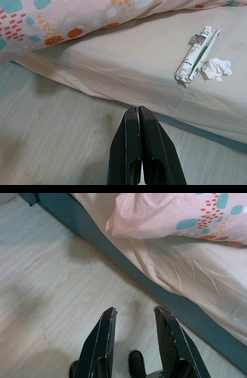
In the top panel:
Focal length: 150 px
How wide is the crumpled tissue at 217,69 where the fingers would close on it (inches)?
roughly 2.0 in
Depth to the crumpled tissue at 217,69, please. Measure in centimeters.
roughly 28.2 cm
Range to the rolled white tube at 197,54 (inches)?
roughly 11.7 in
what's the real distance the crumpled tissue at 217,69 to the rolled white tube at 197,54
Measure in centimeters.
roughly 4.6 cm
